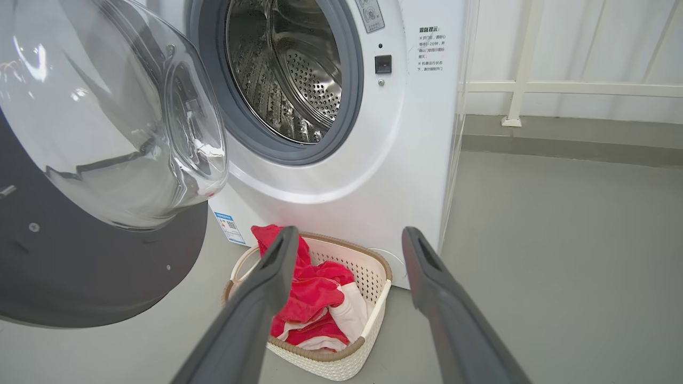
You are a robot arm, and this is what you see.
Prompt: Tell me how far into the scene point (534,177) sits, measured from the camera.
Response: 81.8 centimeters

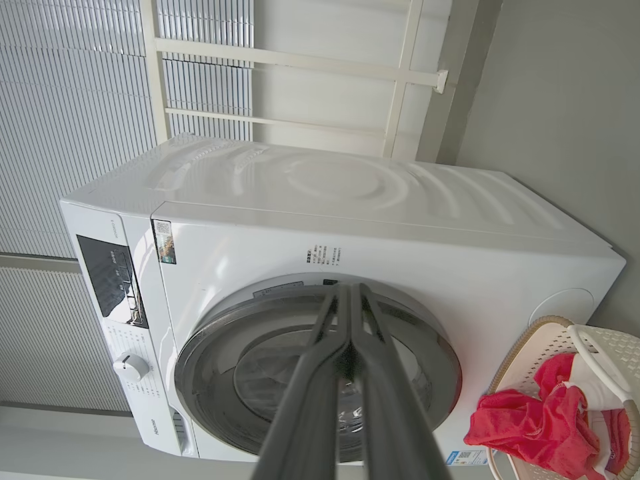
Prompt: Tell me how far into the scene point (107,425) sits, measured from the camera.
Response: 184.1 centimeters

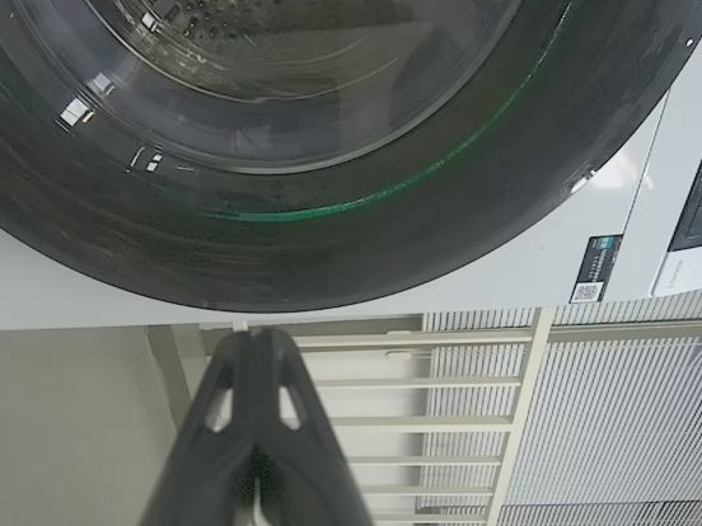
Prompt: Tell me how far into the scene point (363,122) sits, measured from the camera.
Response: 39.5 centimeters

